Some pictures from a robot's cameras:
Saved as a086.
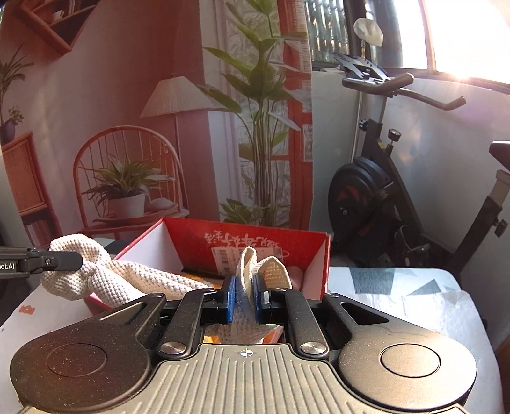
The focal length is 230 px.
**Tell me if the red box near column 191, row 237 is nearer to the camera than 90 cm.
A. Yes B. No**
A

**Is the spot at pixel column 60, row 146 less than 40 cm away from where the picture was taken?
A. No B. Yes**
A

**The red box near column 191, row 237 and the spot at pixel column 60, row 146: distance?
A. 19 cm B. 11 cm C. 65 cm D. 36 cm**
C

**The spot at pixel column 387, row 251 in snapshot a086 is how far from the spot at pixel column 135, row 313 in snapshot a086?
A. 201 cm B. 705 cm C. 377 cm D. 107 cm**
D

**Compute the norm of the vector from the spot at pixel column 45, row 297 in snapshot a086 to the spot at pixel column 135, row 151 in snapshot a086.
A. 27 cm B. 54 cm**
B

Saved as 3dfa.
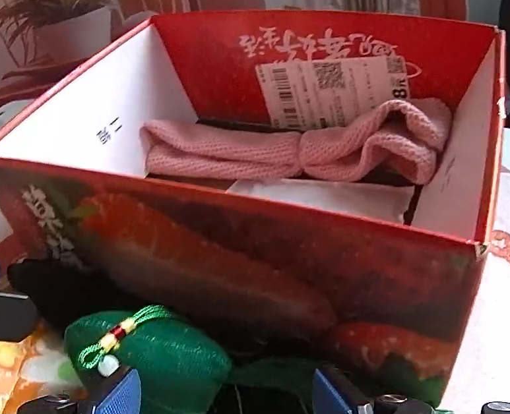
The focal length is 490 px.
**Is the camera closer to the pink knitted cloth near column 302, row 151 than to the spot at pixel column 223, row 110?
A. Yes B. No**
A

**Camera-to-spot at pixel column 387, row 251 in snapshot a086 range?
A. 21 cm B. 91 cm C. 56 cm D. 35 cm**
B

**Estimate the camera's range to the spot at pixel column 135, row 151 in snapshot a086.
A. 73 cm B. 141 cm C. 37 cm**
A

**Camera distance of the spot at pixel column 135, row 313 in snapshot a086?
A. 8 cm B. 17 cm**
A

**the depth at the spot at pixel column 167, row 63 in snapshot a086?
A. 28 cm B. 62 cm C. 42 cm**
B

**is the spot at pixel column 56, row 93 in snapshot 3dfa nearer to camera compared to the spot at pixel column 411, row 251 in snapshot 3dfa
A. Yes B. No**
B

